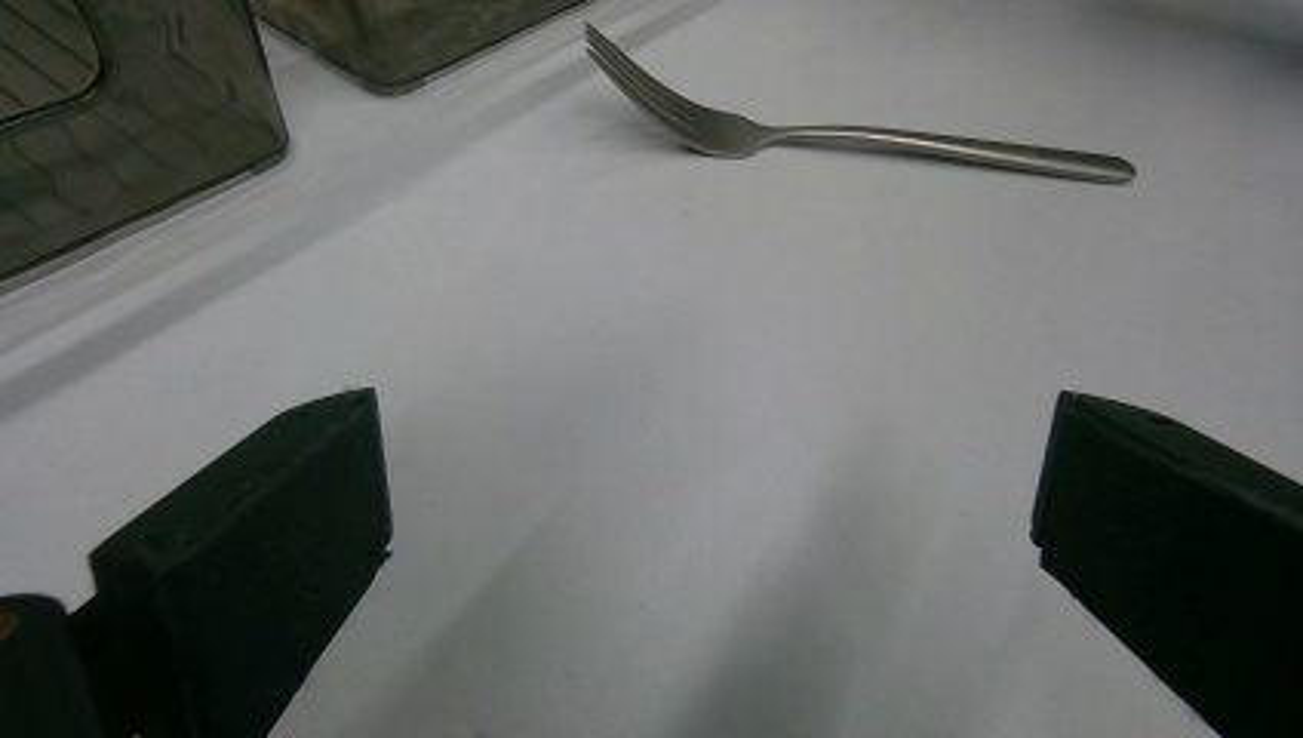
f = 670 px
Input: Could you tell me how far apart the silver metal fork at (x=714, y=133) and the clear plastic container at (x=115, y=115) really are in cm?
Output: About 15.2 cm.
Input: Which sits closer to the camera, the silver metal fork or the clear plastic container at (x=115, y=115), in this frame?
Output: The clear plastic container.
